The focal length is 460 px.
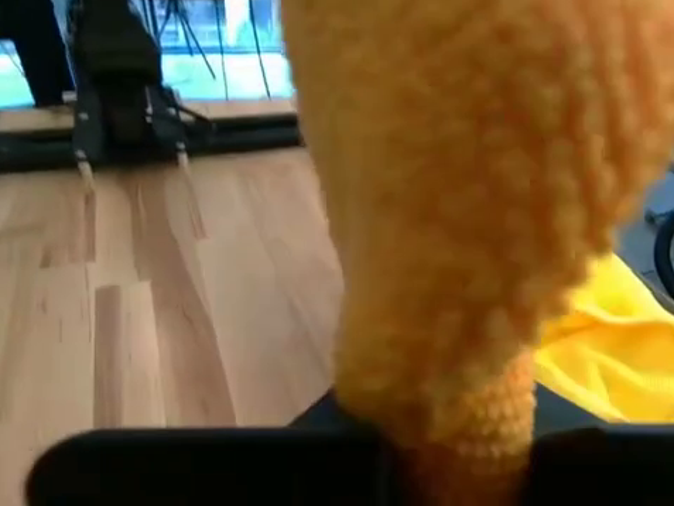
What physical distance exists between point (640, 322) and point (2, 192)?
0.621 m

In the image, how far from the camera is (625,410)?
0.817 ft

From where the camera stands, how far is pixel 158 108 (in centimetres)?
62.5

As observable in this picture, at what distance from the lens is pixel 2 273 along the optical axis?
1.417 ft

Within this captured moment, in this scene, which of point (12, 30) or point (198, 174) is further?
point (12, 30)

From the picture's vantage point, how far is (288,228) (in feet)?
1.677

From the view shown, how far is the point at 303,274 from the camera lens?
1.480 feet

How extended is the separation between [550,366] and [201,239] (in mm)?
356

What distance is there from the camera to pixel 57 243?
1.534ft

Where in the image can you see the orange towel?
(486, 211)

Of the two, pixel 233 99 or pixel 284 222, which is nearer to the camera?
pixel 284 222

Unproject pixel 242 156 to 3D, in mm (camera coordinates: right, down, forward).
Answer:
(-126, -131, 636)

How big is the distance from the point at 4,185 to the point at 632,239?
2.359 metres

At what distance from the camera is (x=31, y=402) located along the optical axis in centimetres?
33.3

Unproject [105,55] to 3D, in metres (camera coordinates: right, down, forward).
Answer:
(-0.237, -0.203, 0.496)

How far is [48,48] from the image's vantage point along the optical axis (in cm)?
91.7

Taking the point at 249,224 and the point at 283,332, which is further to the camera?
the point at 249,224

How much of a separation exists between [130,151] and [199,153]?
82 mm
